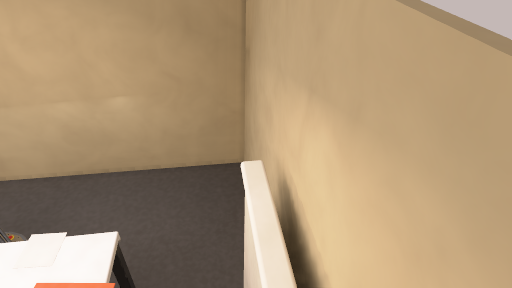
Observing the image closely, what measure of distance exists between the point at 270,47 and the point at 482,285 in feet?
4.913

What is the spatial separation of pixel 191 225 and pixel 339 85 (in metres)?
2.334

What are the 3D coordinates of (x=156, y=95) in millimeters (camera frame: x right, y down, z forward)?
(-926, -451, 2920)

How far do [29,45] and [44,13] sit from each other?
30.9 centimetres

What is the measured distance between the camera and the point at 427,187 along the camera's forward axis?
53.4 centimetres

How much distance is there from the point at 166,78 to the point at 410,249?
8.595ft

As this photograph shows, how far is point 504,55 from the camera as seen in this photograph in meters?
0.380

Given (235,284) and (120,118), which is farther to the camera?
(120,118)

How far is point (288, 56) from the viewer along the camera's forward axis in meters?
1.365

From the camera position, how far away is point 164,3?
2.461 metres

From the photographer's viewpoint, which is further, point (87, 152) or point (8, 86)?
point (87, 152)

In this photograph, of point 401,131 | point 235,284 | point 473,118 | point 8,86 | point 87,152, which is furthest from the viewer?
point 87,152

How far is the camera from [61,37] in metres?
2.495

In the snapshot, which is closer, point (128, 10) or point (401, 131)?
point (401, 131)

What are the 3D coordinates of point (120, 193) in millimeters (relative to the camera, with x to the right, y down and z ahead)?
(-1354, 495, 3137)

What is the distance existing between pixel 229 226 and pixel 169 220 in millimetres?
558

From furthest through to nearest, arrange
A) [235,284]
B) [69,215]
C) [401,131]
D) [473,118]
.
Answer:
[69,215], [235,284], [401,131], [473,118]

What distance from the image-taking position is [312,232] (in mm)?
1196

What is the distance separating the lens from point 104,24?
2.486m

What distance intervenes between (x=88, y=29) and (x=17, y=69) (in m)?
0.710

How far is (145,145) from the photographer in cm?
323.6

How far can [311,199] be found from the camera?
1180 millimetres

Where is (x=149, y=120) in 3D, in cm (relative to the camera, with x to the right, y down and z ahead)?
(-104.1, -23.0, 306.7)
